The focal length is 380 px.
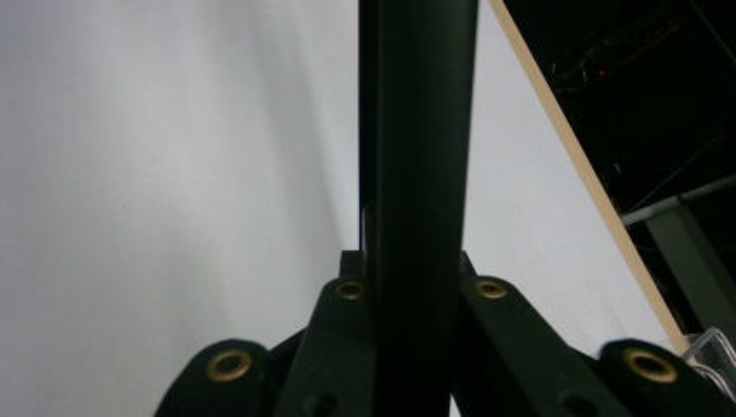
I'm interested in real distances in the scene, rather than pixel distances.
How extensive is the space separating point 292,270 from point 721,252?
172.9 cm

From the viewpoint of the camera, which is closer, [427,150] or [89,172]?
[427,150]

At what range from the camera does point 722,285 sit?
4.213 feet

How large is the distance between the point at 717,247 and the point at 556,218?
4.921 feet

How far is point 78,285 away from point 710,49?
1.198 m

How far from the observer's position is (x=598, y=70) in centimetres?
173.1

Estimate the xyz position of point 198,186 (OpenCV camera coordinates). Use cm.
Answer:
(-8.2, -1.0, 18.4)

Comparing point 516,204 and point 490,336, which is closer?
point 490,336

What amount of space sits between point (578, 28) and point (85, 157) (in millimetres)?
1625

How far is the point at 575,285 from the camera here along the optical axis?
1.029 feet

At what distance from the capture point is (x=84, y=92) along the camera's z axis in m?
0.174

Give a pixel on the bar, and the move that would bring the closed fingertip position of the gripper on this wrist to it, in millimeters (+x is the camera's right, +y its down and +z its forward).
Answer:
(422, 131), offset (-1, -17, -60)

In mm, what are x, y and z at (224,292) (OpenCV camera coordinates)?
(-64, 38, 169)

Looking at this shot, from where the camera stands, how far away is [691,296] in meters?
1.345

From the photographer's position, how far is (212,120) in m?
0.204

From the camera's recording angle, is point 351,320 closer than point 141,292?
Yes

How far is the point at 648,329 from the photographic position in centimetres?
34.3

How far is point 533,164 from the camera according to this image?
0.367 metres
